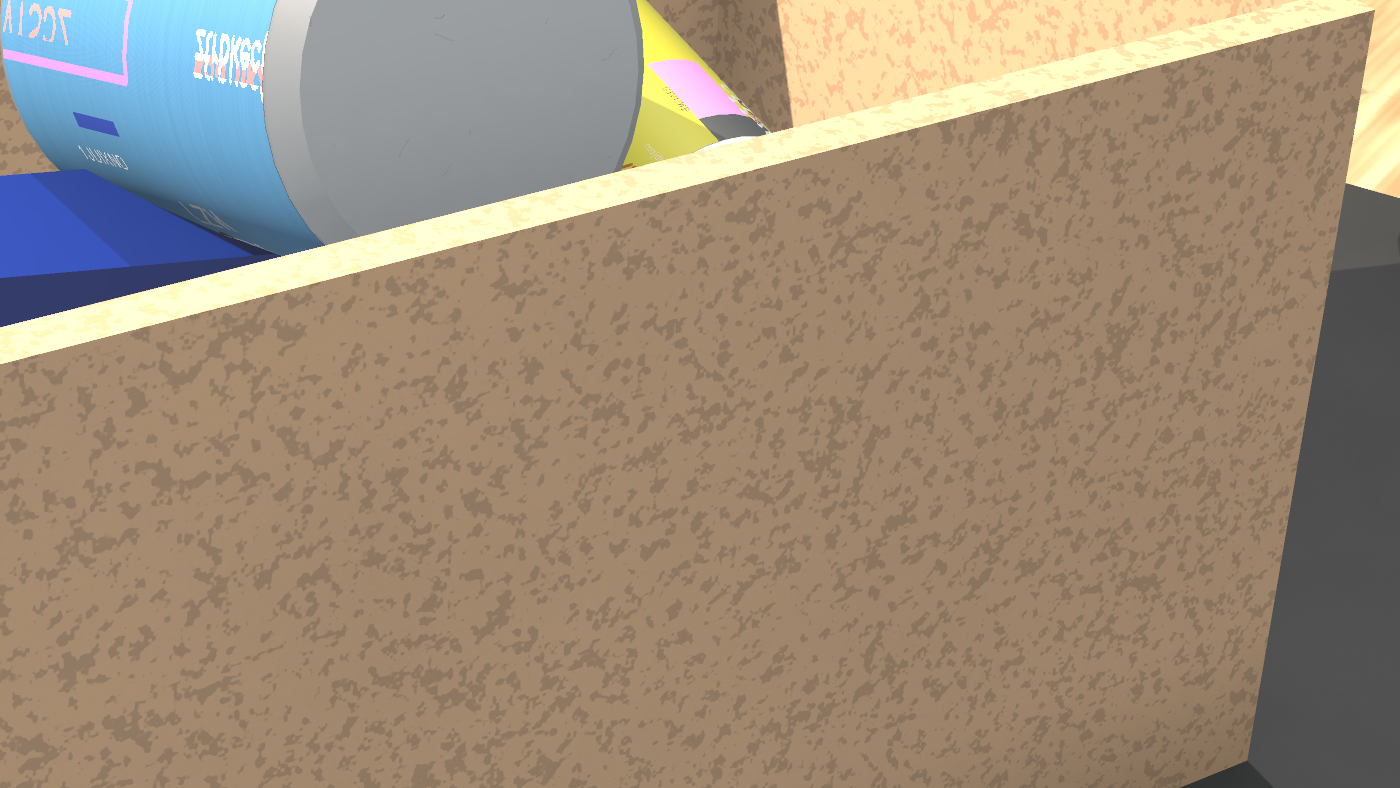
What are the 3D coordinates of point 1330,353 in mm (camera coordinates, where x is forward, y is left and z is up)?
(856, -160, 10)

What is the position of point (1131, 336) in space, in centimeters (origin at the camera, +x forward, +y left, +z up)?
(61.9, -7.9, 1.1)

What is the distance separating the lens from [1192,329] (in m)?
0.63

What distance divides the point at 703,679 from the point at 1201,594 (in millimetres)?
123

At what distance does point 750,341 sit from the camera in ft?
1.85

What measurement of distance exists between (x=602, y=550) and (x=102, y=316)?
4.27 inches

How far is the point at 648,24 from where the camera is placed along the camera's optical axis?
66.7 cm

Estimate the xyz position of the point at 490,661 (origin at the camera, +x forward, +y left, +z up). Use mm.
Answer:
(563, 35, -45)

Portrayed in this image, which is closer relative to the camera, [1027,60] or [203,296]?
[203,296]

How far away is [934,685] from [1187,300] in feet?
0.28

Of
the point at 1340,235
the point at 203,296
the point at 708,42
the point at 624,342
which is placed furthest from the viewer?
the point at 1340,235

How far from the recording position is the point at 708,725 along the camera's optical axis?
601 mm

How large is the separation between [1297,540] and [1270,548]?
10.7 cm

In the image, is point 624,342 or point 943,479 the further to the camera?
point 943,479

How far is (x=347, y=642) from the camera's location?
542 millimetres

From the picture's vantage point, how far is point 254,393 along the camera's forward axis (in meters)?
0.51

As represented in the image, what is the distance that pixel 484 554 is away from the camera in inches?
21.68

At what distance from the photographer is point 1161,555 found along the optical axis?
65.4cm

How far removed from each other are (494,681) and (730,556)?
0.05 m

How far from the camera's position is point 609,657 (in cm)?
57.9

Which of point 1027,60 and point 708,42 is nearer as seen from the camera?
point 1027,60

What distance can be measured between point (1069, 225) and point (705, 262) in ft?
0.26

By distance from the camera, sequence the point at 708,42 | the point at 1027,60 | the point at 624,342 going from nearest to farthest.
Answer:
the point at 624,342 < the point at 1027,60 < the point at 708,42
